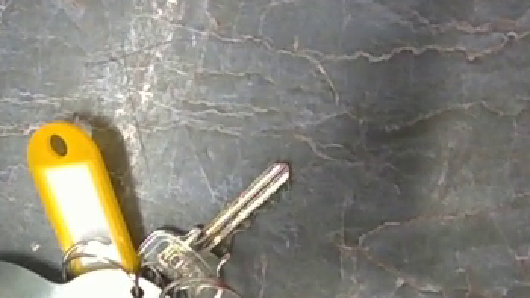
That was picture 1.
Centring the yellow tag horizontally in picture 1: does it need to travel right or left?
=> right
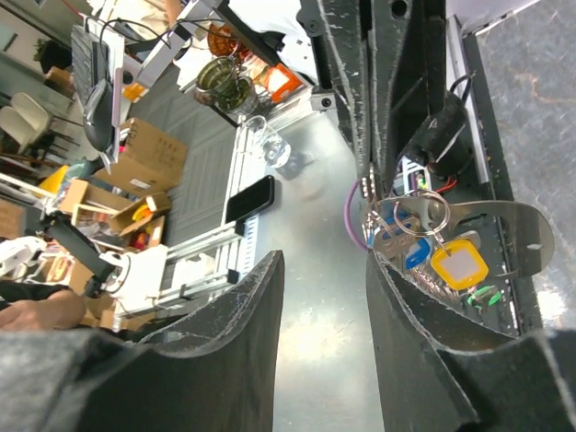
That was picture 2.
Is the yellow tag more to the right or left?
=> right
